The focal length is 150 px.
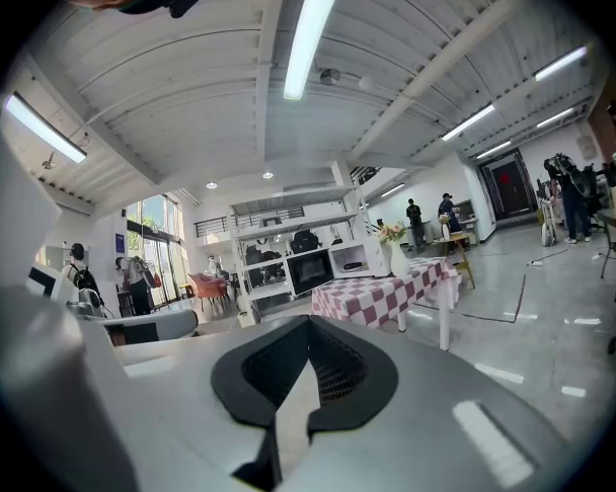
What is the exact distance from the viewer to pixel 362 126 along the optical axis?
2.202 m

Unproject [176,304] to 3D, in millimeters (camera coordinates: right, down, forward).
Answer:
(-4334, 1944, 4039)

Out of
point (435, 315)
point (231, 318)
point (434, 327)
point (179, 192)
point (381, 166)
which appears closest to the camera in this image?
point (434, 327)

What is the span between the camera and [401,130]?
232.0cm

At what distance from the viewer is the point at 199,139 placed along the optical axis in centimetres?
167.9

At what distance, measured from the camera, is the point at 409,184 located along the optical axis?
4.521 m

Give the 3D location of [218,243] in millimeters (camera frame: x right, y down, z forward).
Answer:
(-3838, -95, 6076)

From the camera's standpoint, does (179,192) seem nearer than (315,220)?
No

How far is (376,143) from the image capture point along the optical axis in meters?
2.744

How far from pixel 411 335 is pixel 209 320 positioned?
320.2 cm

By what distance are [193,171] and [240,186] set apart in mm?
3607

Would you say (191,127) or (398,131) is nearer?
(191,127)

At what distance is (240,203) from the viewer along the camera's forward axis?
6.250 feet

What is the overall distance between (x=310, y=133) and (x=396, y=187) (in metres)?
4.108

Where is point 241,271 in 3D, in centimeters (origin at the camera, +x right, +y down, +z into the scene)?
(-78.3, 30.7, 172.8)

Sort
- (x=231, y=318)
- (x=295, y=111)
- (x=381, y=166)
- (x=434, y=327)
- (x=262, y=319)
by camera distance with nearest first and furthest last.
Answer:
(x=434, y=327) → (x=295, y=111) → (x=262, y=319) → (x=231, y=318) → (x=381, y=166)

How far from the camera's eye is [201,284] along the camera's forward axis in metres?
2.954

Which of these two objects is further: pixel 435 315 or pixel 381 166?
pixel 381 166

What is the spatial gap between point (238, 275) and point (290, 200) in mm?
1303

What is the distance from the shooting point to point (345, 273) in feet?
3.462

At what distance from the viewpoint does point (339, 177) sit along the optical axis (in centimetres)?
278.2

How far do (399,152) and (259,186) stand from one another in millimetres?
4940

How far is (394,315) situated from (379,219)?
546.1 cm
